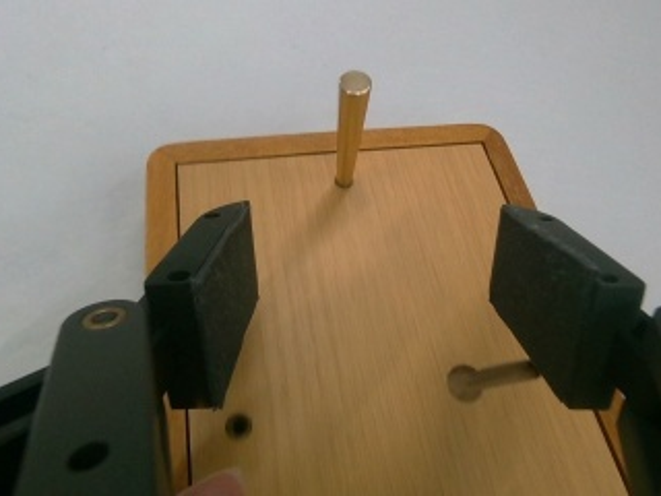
- Who is nearer to the camera, the surface at x=143, y=94 or the board seen at x=372, y=311?
- the board seen at x=372, y=311
- I'd like to know the distance between the brass peg seen at x=352, y=125 and the board seen at x=372, y=311. Report lengths in millimeters.
- 49 millimeters
- The brass peg seen at x=352, y=125 vs the surface at x=58, y=195: is the first one nearer the camera?
- yes
- ok so the surface at x=248, y=443 and the surface at x=172, y=81, which one is further away from the camera in this shot
- the surface at x=172, y=81
- Camera distance of the surface at x=263, y=87, in millimeters?
- 185 millimeters
- Measure the straight-line distance from the surface at x=172, y=81 to the surface at x=579, y=362. Report lengths in millimeters.
- 172 millimeters
- need distance the surface at x=248, y=443 to the surface at x=575, y=197
Report lengths in millimeters.
- 151 millimeters
- In terms of distance from the camera, does the surface at x=575, y=197 exceed the surface at x=579, y=362?
- yes
